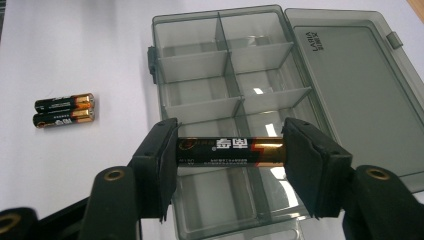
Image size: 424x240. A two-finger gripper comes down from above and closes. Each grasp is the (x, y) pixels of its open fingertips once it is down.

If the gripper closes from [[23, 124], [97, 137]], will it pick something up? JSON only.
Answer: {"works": false, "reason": "slips"}

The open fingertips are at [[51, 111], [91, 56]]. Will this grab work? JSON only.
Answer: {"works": false, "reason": "finger_hits_object"}

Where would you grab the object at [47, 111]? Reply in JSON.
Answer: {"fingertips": [[67, 137], [69, 91]]}

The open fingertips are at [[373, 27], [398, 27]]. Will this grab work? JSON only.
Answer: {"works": false, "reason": "misses"}

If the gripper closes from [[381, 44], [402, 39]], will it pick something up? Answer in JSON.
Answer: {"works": true}

